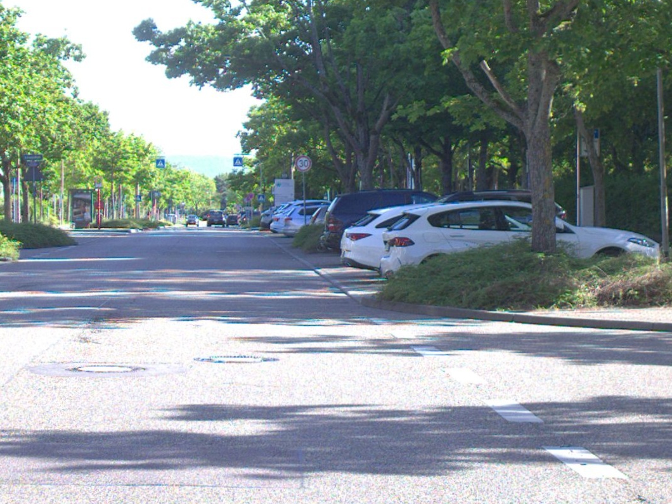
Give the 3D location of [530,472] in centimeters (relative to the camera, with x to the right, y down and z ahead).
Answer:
(109, 122, 1219)

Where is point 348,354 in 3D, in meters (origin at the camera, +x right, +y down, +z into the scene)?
(0.13, 0.99, 21.04)

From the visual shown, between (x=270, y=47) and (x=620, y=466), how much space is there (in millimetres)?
52110

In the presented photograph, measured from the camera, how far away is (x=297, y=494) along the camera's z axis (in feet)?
36.6

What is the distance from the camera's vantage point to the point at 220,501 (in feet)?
35.8

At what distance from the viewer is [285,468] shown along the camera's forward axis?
12.3 meters

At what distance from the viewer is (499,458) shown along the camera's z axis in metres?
12.8

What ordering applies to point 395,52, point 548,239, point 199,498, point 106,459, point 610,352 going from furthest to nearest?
point 395,52 → point 548,239 → point 610,352 → point 106,459 → point 199,498

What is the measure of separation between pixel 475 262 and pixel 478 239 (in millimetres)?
2525

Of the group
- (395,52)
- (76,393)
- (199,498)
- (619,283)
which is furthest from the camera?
(395,52)

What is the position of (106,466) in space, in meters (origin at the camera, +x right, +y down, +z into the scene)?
(-1.30, 1.21, 12.28)

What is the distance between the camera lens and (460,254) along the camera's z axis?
31.8m

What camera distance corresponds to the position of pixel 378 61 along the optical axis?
223 feet

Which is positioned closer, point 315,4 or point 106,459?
point 106,459

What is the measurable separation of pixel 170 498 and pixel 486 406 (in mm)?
5277

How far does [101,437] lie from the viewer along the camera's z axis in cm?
1372

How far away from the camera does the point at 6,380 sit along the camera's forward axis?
17.6 metres

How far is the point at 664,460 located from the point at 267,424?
9.62 feet

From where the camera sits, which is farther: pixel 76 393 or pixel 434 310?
pixel 434 310

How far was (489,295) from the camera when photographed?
29.4 meters

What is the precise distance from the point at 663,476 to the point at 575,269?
59.4ft

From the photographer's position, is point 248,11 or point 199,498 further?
point 248,11

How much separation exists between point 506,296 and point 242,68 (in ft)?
129
